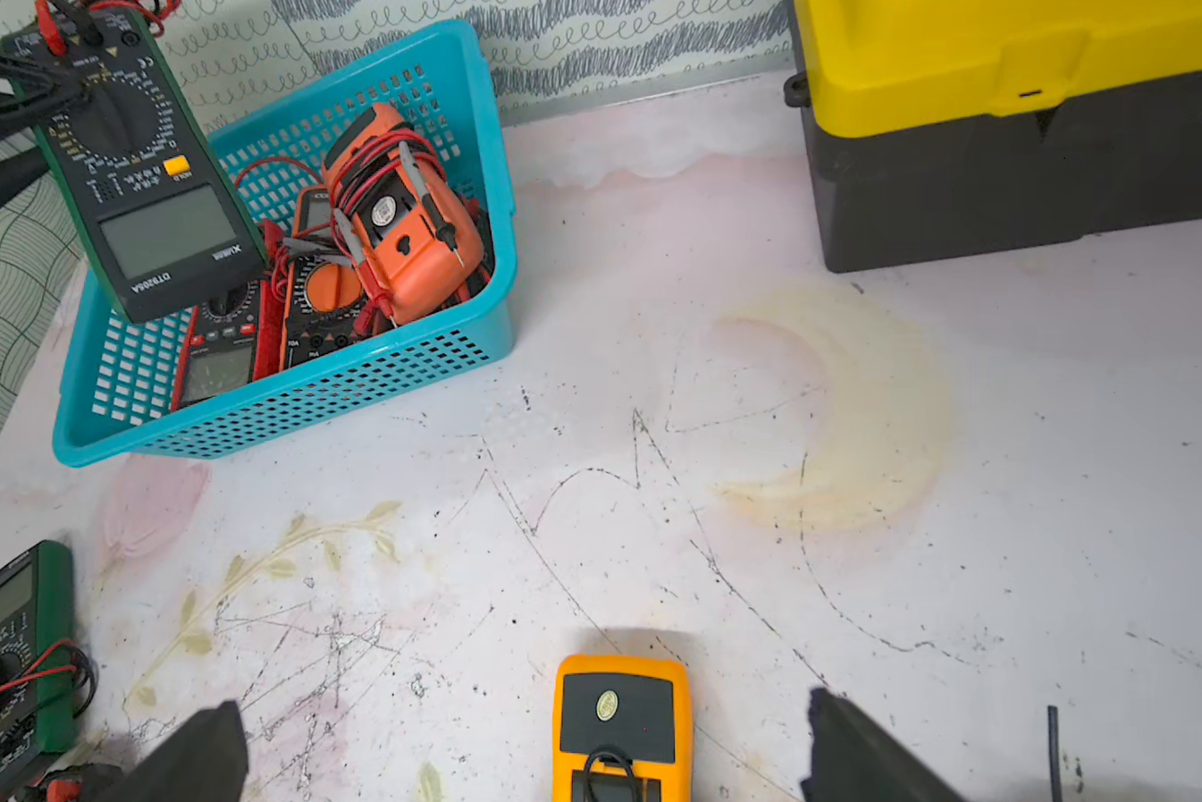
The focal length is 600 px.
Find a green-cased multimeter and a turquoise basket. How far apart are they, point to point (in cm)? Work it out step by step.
Green-cased multimeter: at (173, 242), depth ≈ 34.4 cm
Turquoise basket: at (429, 75), depth ≈ 47.9 cm
Gap across the image ≈ 20.1 cm
Depth gap = 47.9 - 34.4 = 13.5 cm
Total distance = √(gap across the image² + depth gap²) = √(20.1² + 13.5²) = 24.2 cm
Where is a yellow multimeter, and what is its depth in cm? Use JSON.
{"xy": [626, 708], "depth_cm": 29.8}
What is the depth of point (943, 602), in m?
0.298
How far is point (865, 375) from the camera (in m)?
0.354
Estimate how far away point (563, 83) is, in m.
0.547
